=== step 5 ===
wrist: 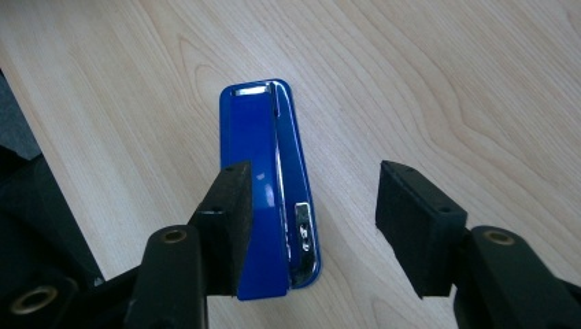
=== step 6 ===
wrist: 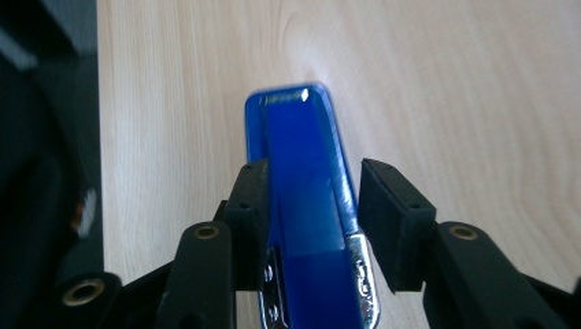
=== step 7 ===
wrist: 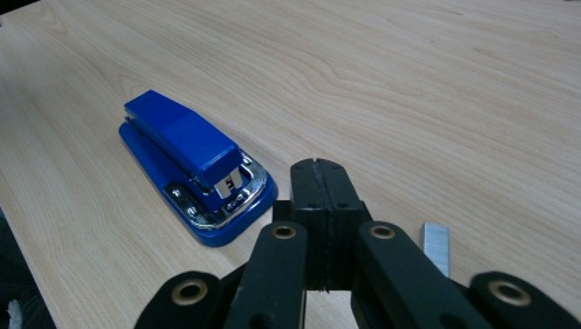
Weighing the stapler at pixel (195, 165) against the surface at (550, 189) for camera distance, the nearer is the stapler at pixel (195, 165).
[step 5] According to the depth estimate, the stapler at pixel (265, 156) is 17.0 cm from the camera.
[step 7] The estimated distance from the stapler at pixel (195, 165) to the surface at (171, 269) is 6.8 cm.
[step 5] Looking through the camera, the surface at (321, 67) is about 21.1 cm away.
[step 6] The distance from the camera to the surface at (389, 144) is 17.6 cm.
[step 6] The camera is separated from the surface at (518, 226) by 16.1 cm.
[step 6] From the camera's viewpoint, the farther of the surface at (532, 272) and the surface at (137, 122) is the surface at (137, 122).
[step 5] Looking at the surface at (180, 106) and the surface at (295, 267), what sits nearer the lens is the surface at (295, 267).
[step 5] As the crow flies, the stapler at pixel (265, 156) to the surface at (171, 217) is 7.9 cm.
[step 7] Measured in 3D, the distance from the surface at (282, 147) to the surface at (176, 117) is 7.8 cm.
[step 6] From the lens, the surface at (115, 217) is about 16.7 cm away.
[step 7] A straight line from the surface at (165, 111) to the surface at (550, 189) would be 23.0 cm long.
